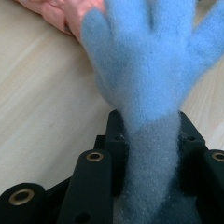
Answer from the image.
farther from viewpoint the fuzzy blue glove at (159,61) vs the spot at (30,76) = spot at (30,76)
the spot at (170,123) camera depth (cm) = 8.1
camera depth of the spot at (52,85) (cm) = 15.8
